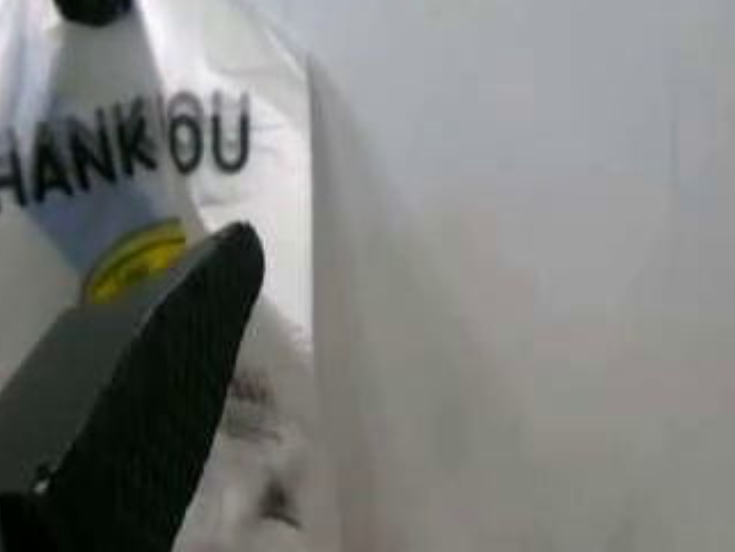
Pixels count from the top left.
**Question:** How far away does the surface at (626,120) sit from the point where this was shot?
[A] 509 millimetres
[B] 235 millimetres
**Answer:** [A]

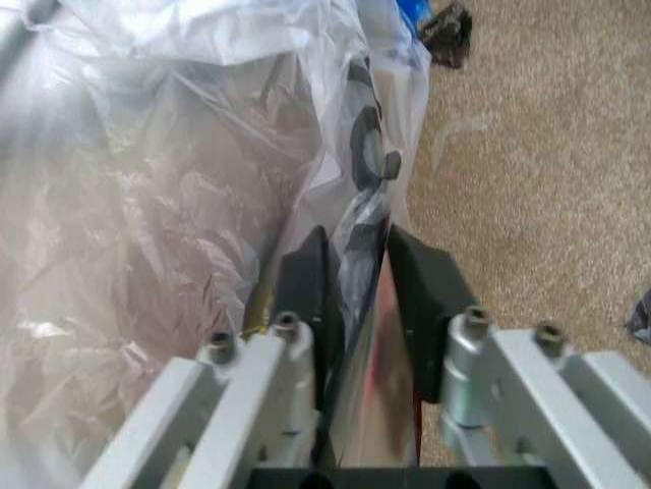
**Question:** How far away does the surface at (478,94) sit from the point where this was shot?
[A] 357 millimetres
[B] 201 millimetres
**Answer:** [A]

